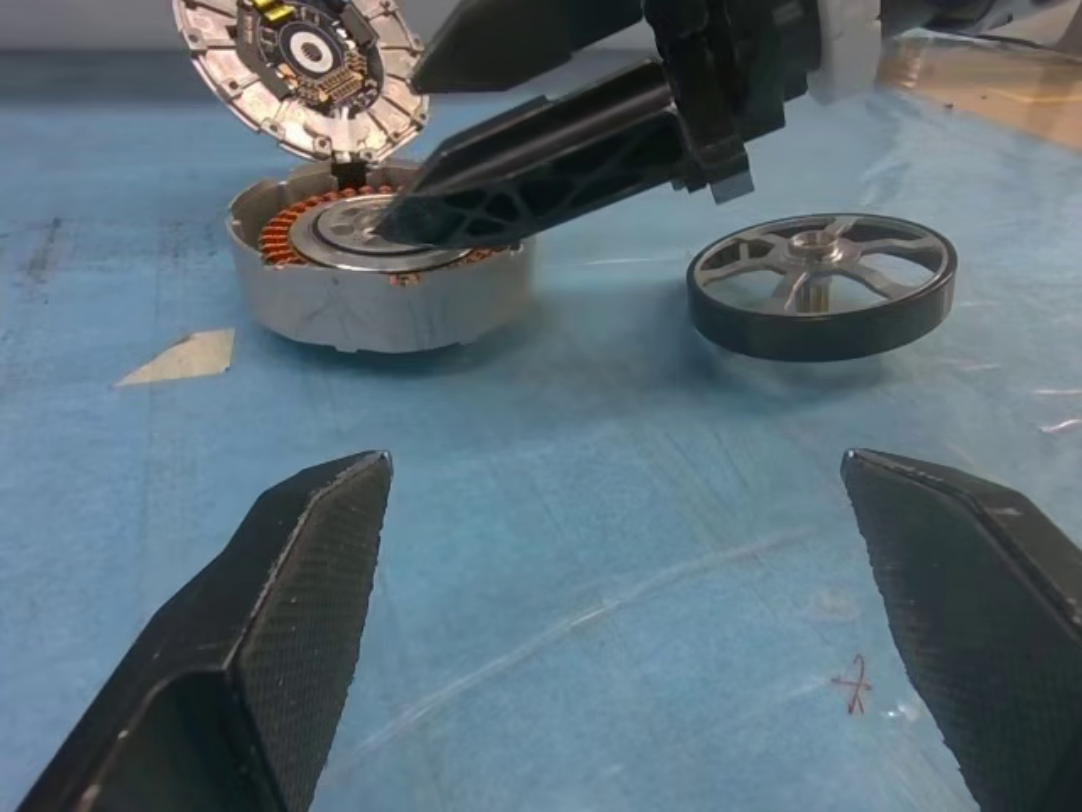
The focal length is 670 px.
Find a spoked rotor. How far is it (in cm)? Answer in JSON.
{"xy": [824, 320], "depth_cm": 19.0}
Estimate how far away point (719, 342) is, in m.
0.211
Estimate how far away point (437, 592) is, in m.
0.136
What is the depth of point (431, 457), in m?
0.168
